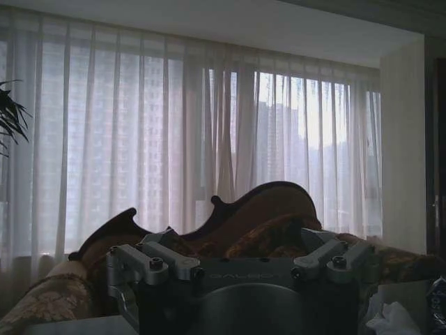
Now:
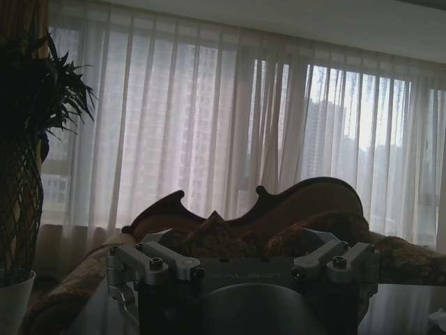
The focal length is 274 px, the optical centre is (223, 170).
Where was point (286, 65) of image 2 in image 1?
[233, 73]
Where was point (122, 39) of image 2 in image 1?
[58, 51]
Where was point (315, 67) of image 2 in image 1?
[261, 74]
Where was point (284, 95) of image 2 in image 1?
[234, 102]
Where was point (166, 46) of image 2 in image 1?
[108, 57]
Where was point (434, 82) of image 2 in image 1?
[369, 85]
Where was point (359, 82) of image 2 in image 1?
[303, 87]
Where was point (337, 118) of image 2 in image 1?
[286, 122]
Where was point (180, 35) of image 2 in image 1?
[122, 45]
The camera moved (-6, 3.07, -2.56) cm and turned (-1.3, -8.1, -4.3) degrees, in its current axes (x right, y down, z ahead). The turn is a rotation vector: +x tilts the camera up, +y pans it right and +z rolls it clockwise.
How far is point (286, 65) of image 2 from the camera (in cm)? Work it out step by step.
Match in image 1: (233, 73)
Lens distortion: small
Without the rotation = (233, 73) rotated by (1.3, 8.1, 4.3) degrees = (280, 67)
Disparity in x = 280 - 286 = -6 px, too small to triangulate
Depth by eye ≈ 253.4 cm
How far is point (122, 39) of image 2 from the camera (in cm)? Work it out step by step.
Match in image 1: (58, 51)
Lens distortion: small
Without the rotation = (58, 51) rotated by (1.3, 8.1, 4.3) degrees = (114, 42)
Disparity in x = 114 - 122 = -8 px, too small to triangulate
Depth by eye ≈ 227.4 cm
